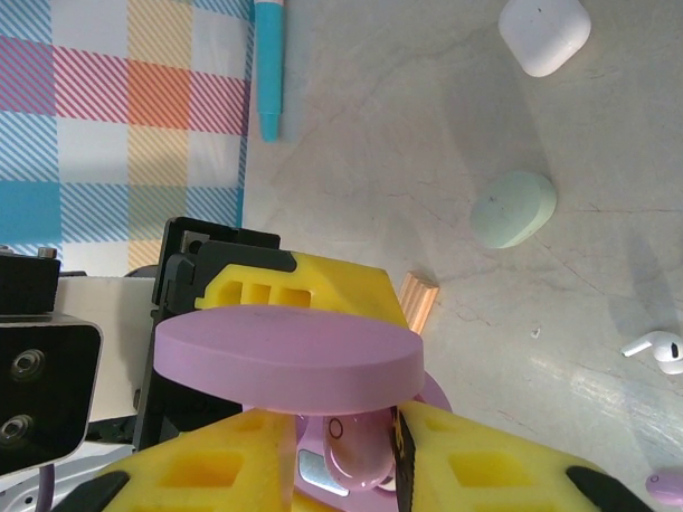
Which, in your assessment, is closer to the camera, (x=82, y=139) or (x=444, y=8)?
(x=444, y=8)

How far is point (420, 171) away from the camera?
15.20 inches

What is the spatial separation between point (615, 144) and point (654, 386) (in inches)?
5.55

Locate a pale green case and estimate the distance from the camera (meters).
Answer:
[513, 208], 0.286 meters

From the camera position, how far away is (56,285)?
13.1 centimetres

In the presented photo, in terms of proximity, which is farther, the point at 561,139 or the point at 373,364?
the point at 561,139

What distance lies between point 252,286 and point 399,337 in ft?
0.186

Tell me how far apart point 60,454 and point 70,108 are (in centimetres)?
59.3

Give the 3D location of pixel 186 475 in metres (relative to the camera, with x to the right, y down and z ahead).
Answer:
(-0.025, 0.036, 0.070)

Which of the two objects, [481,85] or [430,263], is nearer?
[481,85]

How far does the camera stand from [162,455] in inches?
2.68

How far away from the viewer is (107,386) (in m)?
0.156

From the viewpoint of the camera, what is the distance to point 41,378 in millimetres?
120

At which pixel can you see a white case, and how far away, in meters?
[544,27], 0.267 meters

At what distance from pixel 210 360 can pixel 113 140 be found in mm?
652

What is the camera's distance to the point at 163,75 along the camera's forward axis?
636 mm

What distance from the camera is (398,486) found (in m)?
0.093

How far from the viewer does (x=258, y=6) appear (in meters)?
0.544

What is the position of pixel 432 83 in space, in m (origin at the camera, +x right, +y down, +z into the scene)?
(0.076, -0.145, 0.370)
